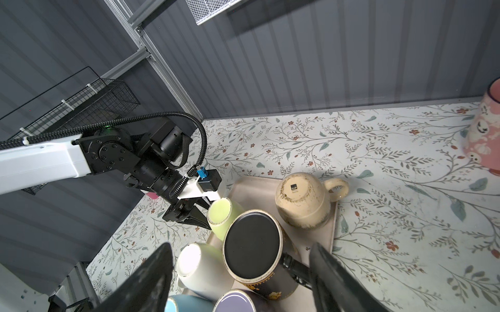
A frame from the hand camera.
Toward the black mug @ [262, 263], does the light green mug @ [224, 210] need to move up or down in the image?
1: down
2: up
1
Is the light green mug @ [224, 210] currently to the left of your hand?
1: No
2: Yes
2
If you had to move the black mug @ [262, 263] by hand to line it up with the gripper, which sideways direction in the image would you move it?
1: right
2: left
2
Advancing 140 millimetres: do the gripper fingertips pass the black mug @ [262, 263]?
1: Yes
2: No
1
